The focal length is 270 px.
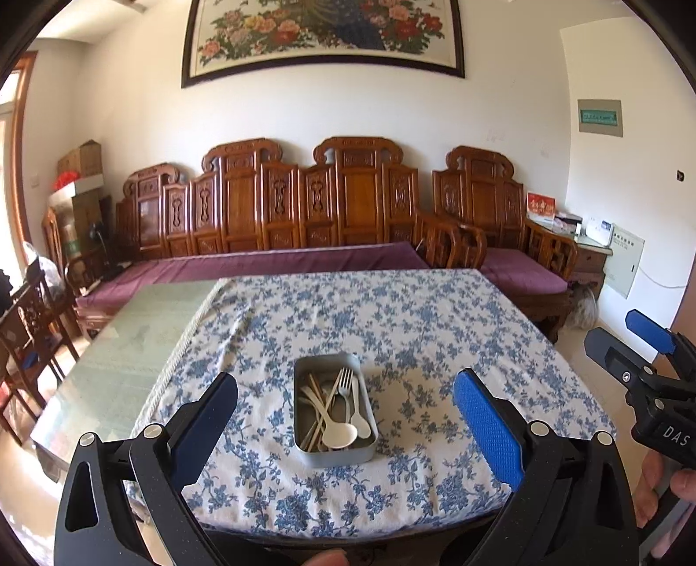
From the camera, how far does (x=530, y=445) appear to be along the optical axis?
0.193 feet

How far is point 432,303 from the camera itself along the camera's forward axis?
30.49 inches

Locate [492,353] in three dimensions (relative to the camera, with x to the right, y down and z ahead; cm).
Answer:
(34.6, 16.3, 56.7)

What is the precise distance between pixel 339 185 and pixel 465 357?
4.035 ft

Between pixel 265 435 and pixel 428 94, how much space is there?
183.8 cm

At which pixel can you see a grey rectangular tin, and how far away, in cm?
[303,372], 50.1 cm

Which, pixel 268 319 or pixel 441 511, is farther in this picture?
pixel 268 319

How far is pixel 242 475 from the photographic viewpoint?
31.3cm

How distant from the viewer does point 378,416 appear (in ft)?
1.42

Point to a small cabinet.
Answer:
(589, 257)

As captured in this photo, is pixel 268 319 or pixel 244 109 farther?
pixel 244 109

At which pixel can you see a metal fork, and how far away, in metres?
[345, 381], 0.488 metres

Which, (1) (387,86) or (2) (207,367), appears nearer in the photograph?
(2) (207,367)

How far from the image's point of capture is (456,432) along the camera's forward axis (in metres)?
0.39

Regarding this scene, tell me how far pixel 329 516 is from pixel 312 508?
0.03 metres

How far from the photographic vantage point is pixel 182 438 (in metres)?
0.06

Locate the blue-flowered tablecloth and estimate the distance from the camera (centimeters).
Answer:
[413,332], 65.0 centimeters

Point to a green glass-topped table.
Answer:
(140, 332)

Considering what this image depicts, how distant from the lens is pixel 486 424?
81 mm

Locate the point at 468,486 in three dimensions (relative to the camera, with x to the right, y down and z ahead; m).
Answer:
(0.182, 0.301, 0.290)

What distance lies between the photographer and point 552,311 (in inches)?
45.26

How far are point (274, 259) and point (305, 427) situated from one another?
110.6cm
